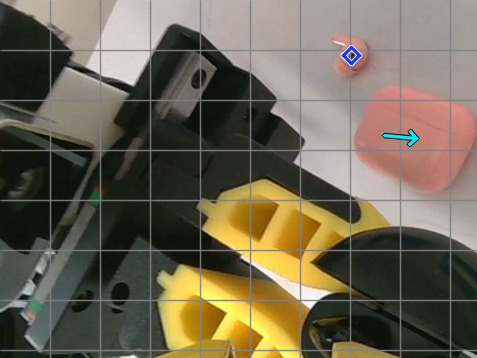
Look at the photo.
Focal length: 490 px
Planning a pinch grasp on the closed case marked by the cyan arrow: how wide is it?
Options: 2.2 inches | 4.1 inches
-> 2.2 inches
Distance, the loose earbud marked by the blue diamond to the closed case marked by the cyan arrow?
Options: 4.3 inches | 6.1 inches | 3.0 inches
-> 3.0 inches
